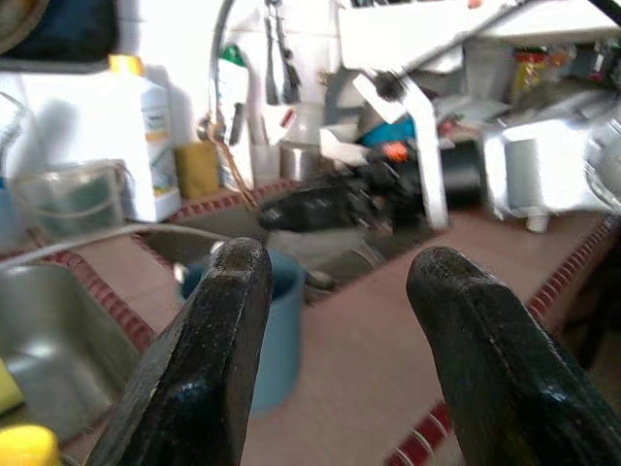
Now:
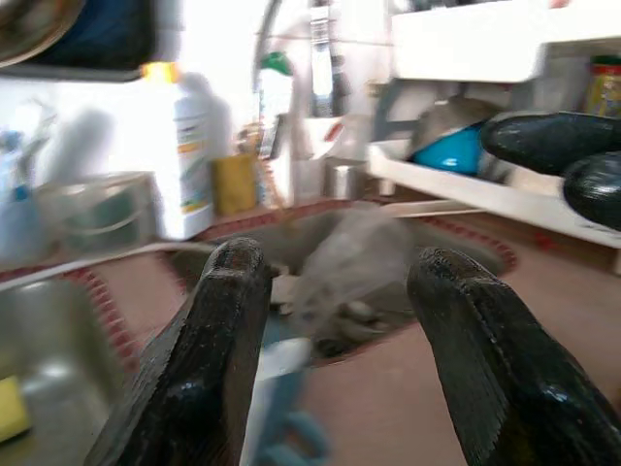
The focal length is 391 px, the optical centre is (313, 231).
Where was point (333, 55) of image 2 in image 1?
[283, 49]
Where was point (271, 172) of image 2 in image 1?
[231, 156]
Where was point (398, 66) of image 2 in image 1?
[343, 57]
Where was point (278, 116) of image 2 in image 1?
[236, 105]
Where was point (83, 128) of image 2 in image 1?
[52, 119]
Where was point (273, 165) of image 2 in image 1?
[233, 150]
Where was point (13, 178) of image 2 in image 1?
out of view
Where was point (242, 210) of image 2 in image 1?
[207, 192]
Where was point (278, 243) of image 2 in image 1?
[243, 222]
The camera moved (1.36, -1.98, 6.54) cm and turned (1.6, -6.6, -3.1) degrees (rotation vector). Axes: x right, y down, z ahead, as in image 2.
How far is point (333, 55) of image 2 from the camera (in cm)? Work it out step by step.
Match in image 1: (283, 49)
Lens distortion: small
Without the rotation = (283, 49) rotated by (-1.6, 6.6, 3.1) degrees = (338, 62)
Parallax in y = 62 - 55 = 7 px, too small to triangulate
Depth by eye ≈ 49.0 cm
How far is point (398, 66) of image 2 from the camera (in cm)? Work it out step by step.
Match in image 1: (343, 57)
Lens distortion: small
Without the rotation = (343, 57) rotated by (-1.6, 6.6, 3.1) degrees = (397, 70)
Parallax in y = 70 - 66 = 4 px, too small to triangulate
Depth by eye ≈ 65.4 cm
